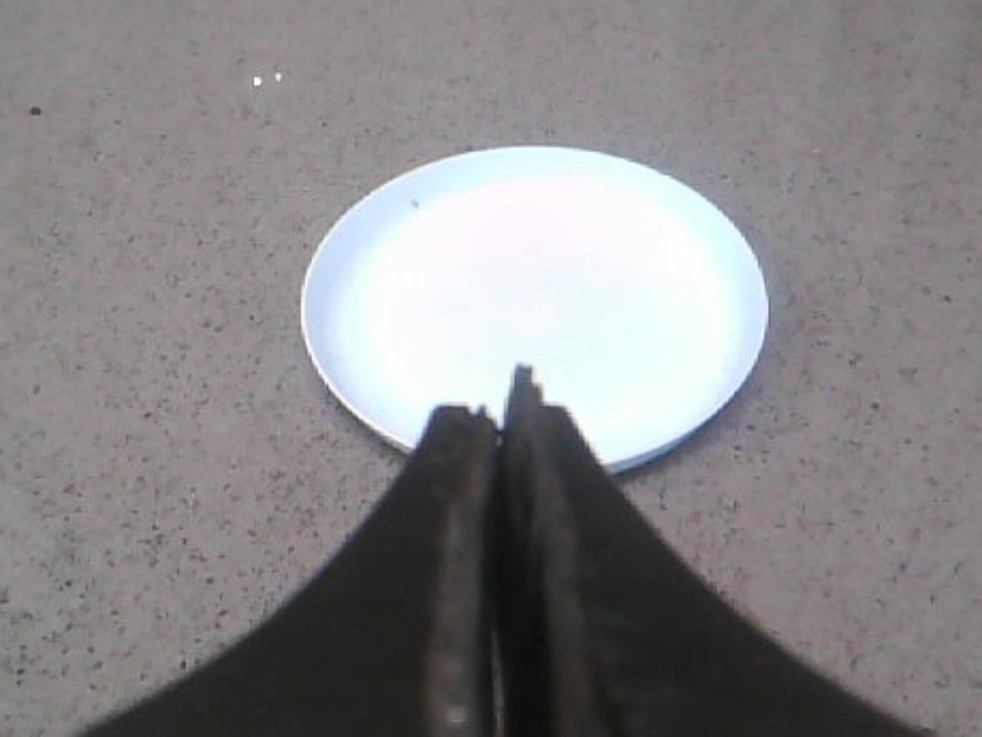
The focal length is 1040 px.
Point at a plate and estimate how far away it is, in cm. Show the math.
Pixel: (577, 265)
Opposite edges: (305, 279), (764, 326)
Apparent size = √((764 − 305)² + (326 − 279)²) = 461 px
True size ≈ 18.1 cm
Distance from the camera = focal length × true size / apparent size = 1040 × 18.1 / 461 = 40.8 cm
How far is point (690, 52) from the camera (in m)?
0.579
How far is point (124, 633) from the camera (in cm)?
33.0
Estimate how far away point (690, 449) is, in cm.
37.8
